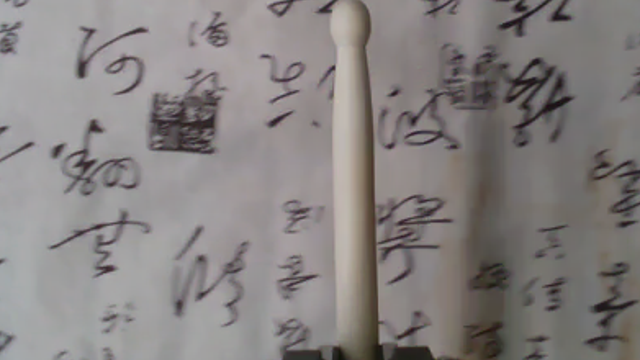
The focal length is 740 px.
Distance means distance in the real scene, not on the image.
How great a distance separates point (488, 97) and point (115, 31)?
0.594ft

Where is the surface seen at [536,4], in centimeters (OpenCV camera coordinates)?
(10.4, -8.4, 34.7)

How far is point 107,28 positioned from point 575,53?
22.4 cm

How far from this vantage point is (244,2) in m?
0.35

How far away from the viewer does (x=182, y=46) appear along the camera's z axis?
1.170 ft

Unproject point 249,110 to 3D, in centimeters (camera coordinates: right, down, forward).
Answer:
(-3.4, -3.3, 35.5)

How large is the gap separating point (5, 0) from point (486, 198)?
24.8cm

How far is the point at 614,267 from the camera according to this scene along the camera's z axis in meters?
0.35

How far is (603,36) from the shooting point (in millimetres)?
346

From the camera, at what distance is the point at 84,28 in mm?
359

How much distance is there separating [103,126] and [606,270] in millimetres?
251

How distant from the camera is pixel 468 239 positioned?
0.35 meters

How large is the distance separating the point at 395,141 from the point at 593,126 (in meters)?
0.10

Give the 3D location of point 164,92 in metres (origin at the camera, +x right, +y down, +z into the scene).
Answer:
(-0.074, -0.042, 0.358)

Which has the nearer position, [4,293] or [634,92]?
[634,92]

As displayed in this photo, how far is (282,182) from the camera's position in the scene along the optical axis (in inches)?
14.09

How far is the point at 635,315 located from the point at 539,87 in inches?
4.73

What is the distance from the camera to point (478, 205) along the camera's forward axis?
1.162 ft

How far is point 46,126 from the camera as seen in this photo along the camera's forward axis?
14.21 inches
